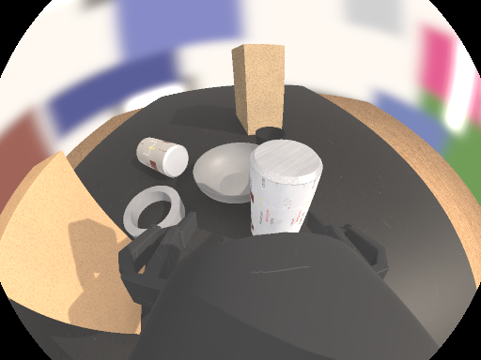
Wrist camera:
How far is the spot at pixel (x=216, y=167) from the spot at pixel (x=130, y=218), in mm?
180
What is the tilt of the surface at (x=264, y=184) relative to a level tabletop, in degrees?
90
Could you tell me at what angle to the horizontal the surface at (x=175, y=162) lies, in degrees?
90
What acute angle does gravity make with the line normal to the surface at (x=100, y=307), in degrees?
90
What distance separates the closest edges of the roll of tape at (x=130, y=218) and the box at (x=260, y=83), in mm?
257
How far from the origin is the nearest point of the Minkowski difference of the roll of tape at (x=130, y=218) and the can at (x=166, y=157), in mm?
29
